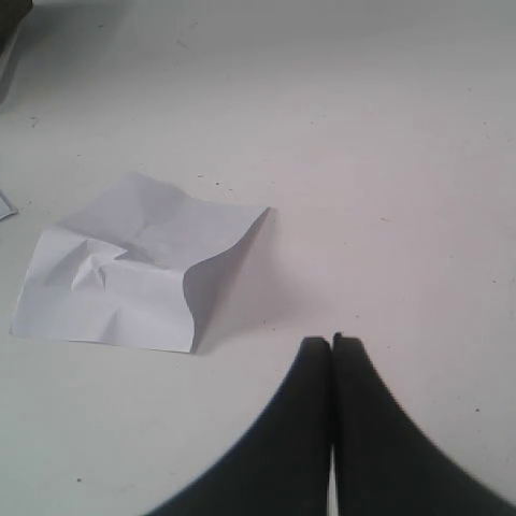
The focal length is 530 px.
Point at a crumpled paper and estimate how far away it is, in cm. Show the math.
Location: (134, 274)
Edges: (37, 244), (219, 291)
Size in the image = √((219 − 37)² + (291 − 244)²) = 188 px
Actual size ≈ 10.6 cm
Distance = focal length × actual size ÷ size in the image = 530 × 10.6 ÷ 188 = 29.9 cm
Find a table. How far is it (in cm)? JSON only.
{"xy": [499, 161], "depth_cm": 38.1}
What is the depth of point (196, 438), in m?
0.242
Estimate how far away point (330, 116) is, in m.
0.433
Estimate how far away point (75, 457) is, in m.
0.238
